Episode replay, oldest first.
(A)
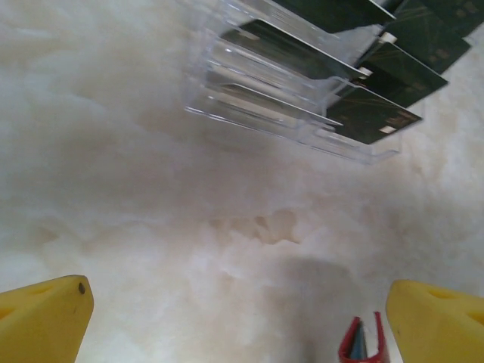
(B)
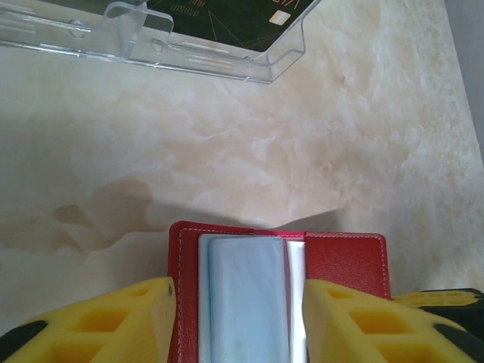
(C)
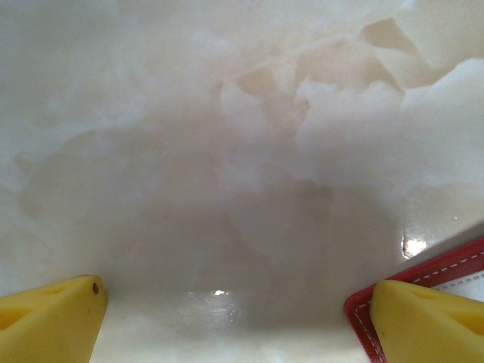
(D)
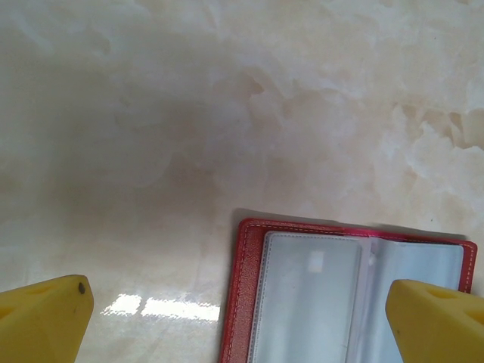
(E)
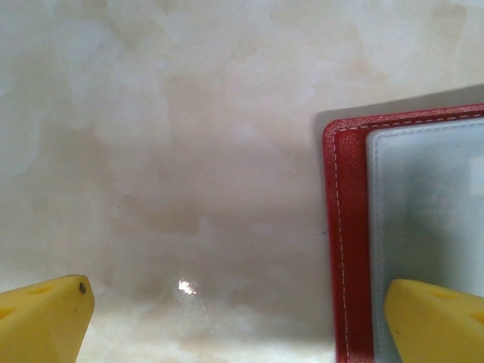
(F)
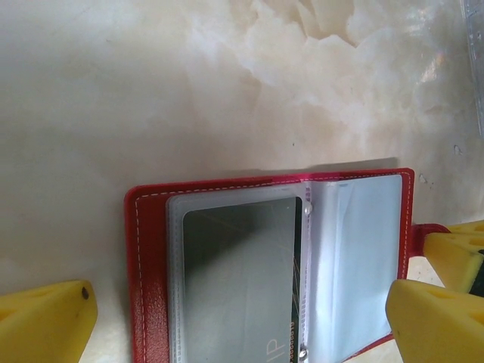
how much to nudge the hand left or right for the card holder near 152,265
Should be 2.8 cm left.
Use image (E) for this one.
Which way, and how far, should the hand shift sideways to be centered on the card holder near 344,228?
Best guess: 3.4 cm right.
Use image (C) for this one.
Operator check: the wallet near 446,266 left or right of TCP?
The answer is right.
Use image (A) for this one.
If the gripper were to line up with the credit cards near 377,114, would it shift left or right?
Right, as far as I can tell.
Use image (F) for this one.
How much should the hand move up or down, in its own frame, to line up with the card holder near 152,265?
The card holder near 152,265 is 0.6 cm up.
